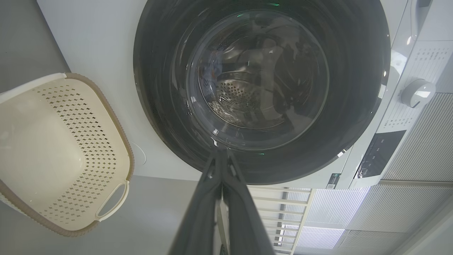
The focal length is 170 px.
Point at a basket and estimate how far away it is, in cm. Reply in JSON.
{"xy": [66, 158], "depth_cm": 39.8}
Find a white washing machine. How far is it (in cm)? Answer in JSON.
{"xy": [221, 47], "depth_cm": 32.8}
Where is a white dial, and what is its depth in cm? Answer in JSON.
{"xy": [417, 94], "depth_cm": 29.5}
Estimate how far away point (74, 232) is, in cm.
29.3
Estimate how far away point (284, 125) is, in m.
0.379
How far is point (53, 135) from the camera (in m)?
0.370
